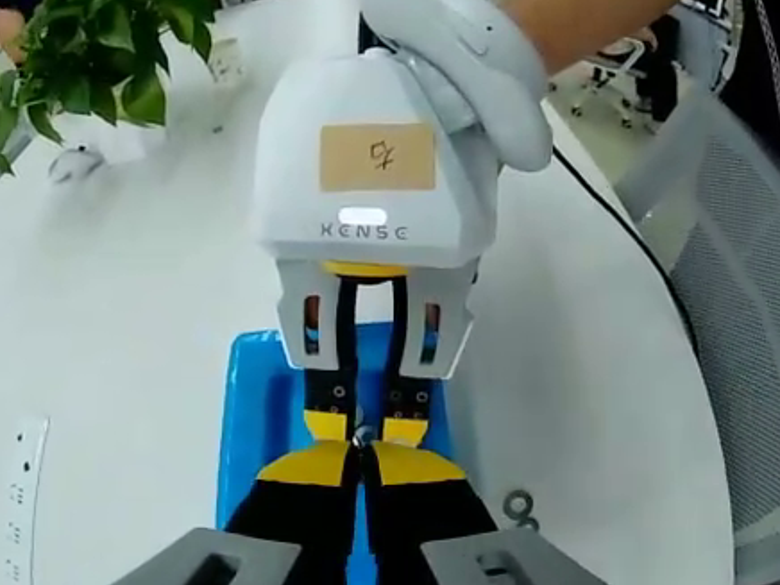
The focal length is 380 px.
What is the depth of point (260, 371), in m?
0.235
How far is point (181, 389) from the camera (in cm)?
25.9
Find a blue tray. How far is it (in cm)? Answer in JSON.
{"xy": [265, 430], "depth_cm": 22.7}
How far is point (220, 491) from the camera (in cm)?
16.5
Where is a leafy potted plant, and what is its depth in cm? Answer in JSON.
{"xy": [93, 63], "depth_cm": 31.3}
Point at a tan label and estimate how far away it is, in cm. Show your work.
Position in the image: (360, 154)
Opposite edges: (321, 156), (435, 156)
Apparent size = 435 − 321 = 114 px
Physical size ≈ 2.6 cm
Distance = focal length × physical size / apparent size = 380 × 2.6 / 114 = 8.7 cm
